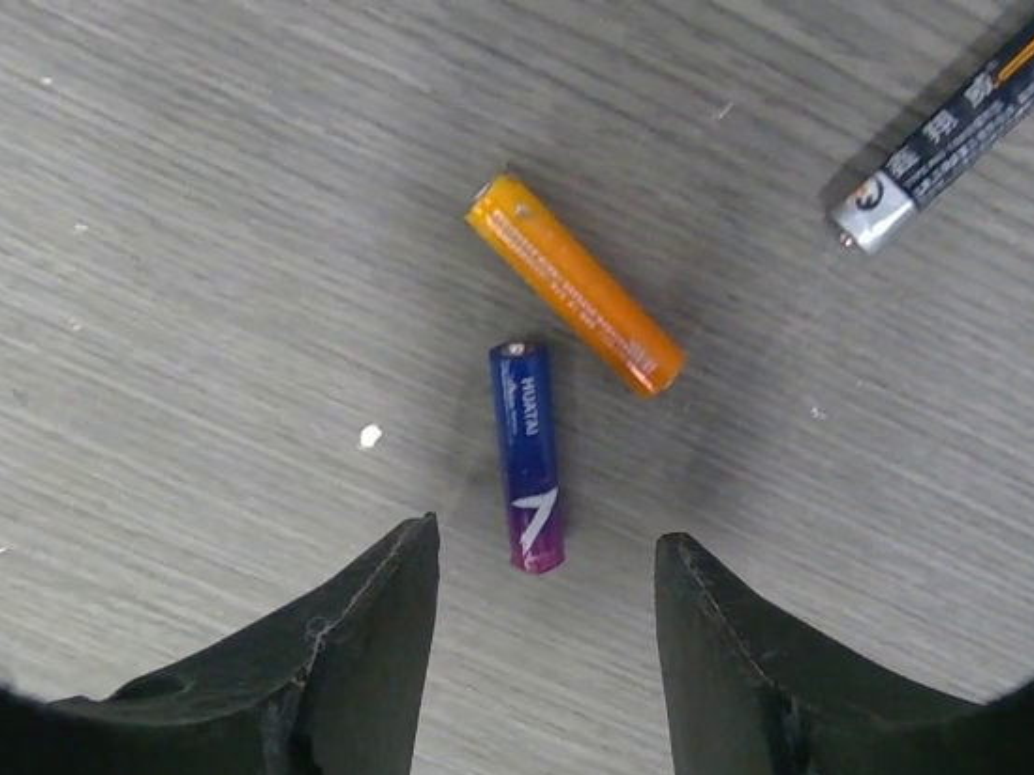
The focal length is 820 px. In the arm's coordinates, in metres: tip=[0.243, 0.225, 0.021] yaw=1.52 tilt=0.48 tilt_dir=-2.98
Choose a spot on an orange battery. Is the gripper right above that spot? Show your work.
Orange battery: pixel (512, 221)
Spot straight below the gripper: (543, 543)
Gap right in the picture: about -0.005 m
Gap up in the picture: about 0.058 m
Picture right, in the arm's axes = (cos(yaw), sin(yaw)) = (cos(1.52), sin(1.52)) = (0.051, 0.999)
Picture up, in the arm's axes = (-sin(yaw), cos(yaw)) = (-0.999, 0.051)
Move = gap right * picture right + gap up * picture up = -0.005 * (0.051, 0.999) + 0.058 * (-0.999, 0.051) = (-0.058, -0.002) m
Goal = tip + move = (0.243, 0.225) + (-0.058, -0.002) = (0.185, 0.223) m
Length of the move = sqrt((-0.058)^2 + (-0.002)^2) = 0.058 m
Lined up (within 0.02 m)? 0.058 >= 0.02, so no
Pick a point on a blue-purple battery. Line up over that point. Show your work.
Blue-purple battery: pixel (517, 362)
Spot straight below the gripper: (543, 543)
Gap right in the picture: about -0.005 m
Gap up in the picture: about 0.035 m
Picture right, in the arm's axes = (cos(yaw), sin(yaw)) = (cos(1.52), sin(1.52)) = (0.051, 0.999)
Picture up, in the arm's axes = (-sin(yaw), cos(yaw)) = (-0.999, 0.051)
Move = gap right * picture right + gap up * picture up = -0.005 * (0.051, 0.999) + 0.035 * (-0.999, 0.051) = (-0.035, -0.003) m
Goal = tip + move = (0.243, 0.225) + (-0.035, -0.003) = (0.208, 0.222) m
Length of the move = sqrt((-0.035)^2 + (-0.003)^2) = 0.035 m
Lined up before the move (within 0.02 m)? 0.035 >= 0.02, so no
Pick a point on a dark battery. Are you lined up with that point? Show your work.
Dark battery: pixel (1004, 74)
Spot straight below the gripper: (543, 543)
Gap right in the picture: about 0.064 m
Gap up in the picture: about 0.079 m
Picture right, in the arm's axes = (cos(yaw), sin(yaw)) = (cos(1.52), sin(1.52)) = (0.051, 0.999)
Picture up, in the arm's axes = (-sin(yaw), cos(yaw)) = (-0.999, 0.051)
Move = gap right * picture right + gap up * picture up = 0.064 * (0.051, 0.999) + 0.079 * (-0.999, 0.051) = (-0.076, 0.068) m
Goal = tip + move = (0.243, 0.225) + (-0.076, 0.068) = (0.167, 0.293) m
Length of the move = sqrt((-0.076)^2 + 0.068^2) = 0.102 m
Lined up (within 0.02 m)? 0.102 >= 0.02, so no
